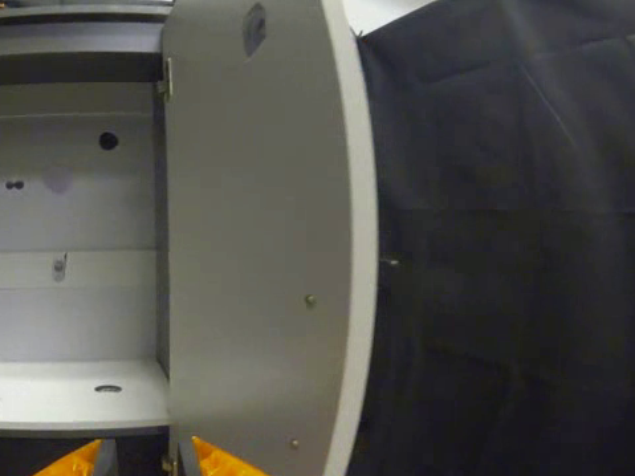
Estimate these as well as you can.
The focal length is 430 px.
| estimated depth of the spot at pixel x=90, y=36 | 16.6 inches |
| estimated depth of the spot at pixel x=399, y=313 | 44.0 inches |
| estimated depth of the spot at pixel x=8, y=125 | 23.6 inches |
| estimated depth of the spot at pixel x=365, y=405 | 45.9 inches |
